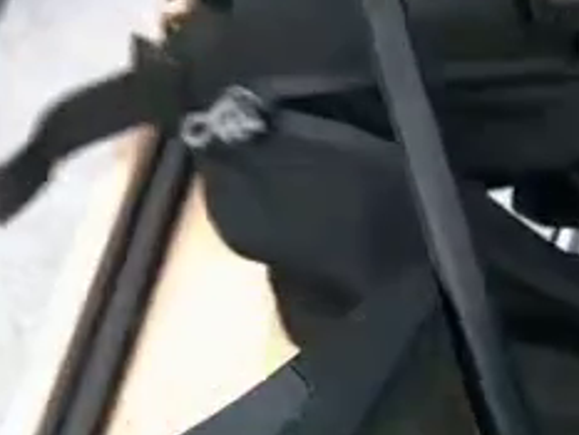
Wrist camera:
Does the point at (13, 190) appear closer to the camera than the point at (137, 364) in this picture? (Y/N) -> N
Is the point at (26, 299) less than 300 cm from the camera? (Y/N) -> Y
What's the camera depth reading for the point at (254, 217)? Use cm. Roughly is fine. Tell me briefly. -> It's 31 cm away.
Quick sanity check: the point at (294, 386) more than 10 cm out from the camera? (Y/N) -> N
need distance the point at (396, 326) to the point at (249, 287)
Use cm. Roughly is fine. Tell me briefly. -> Looks like 28 cm.
Tell me how far into the scene the point at (396, 326) sits, measured from the camera. Use cm. Roughly is fine. Tell me briefly. -> 8 cm or so.
